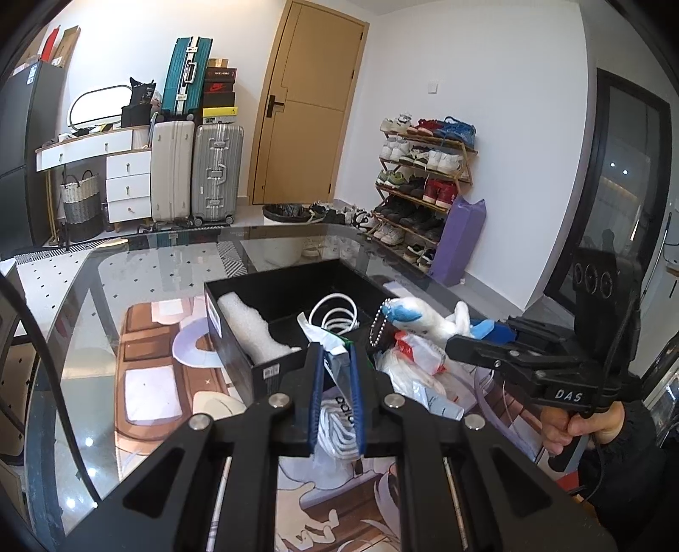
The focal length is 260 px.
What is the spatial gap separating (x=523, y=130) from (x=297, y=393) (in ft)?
5.776

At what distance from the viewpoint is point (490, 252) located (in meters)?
1.460

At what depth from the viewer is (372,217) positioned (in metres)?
2.093

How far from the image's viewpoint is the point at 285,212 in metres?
1.396

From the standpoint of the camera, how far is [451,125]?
1.295 m

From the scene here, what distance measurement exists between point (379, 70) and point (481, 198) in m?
1.598

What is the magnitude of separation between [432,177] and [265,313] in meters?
1.586

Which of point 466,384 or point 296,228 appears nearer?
point 466,384

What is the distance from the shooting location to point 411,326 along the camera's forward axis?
16.5 centimetres

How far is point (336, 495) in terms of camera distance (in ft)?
0.482

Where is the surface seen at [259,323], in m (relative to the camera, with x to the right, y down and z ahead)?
(-0.073, 0.038, 0.234)

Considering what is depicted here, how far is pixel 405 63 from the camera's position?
1.587m

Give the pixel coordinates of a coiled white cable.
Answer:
[335, 314]

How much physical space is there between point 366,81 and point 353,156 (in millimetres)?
829

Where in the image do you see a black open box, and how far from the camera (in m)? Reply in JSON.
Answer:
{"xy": [272, 306], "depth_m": 0.295}

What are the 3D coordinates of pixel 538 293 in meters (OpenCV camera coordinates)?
(1.368, 0.077, 1.398)

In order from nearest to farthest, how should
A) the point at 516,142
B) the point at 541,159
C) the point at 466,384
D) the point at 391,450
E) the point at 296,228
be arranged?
the point at 391,450, the point at 466,384, the point at 296,228, the point at 541,159, the point at 516,142

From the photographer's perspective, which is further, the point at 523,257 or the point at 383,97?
the point at 383,97

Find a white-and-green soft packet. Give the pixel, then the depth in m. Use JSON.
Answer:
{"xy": [327, 340], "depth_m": 0.130}

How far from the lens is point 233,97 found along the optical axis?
142.1 centimetres
